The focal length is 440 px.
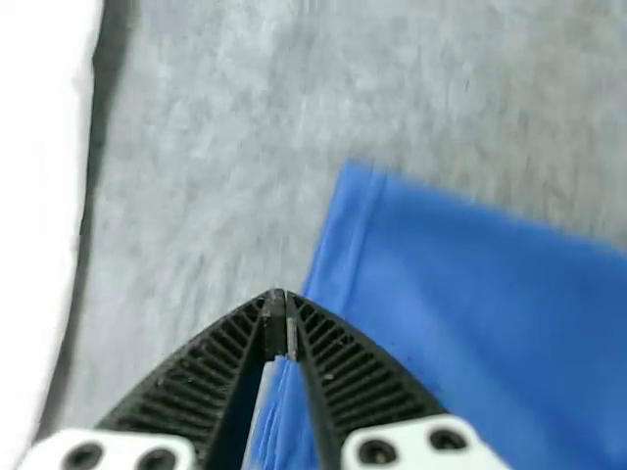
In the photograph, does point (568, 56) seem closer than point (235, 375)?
No

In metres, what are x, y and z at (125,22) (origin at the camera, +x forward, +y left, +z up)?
(0.176, 0.069, 0.082)

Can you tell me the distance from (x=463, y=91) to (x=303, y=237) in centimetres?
8.8

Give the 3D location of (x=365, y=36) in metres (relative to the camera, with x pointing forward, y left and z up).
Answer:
(0.175, -0.026, 0.076)

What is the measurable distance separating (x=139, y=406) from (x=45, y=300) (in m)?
0.142

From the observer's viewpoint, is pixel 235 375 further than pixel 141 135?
No

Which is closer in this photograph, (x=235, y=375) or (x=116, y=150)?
(x=235, y=375)

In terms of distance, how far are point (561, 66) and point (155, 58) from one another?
160 millimetres

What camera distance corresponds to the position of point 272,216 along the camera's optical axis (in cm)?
19.1

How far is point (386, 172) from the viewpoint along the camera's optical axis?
0.183 metres

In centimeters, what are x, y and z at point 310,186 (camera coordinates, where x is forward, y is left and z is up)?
(18.8, -0.4, 1.9)

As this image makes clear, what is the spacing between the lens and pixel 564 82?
17.7 cm

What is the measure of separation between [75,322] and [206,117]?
11.1cm

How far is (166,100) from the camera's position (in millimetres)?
182

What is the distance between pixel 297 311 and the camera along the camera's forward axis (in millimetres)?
119

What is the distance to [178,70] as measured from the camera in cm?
18.0

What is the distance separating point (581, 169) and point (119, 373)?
8.70 inches

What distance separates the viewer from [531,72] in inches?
6.94

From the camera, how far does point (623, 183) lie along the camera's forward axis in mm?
180

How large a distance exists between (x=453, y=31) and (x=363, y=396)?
147 mm

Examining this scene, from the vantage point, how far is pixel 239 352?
0.342 ft
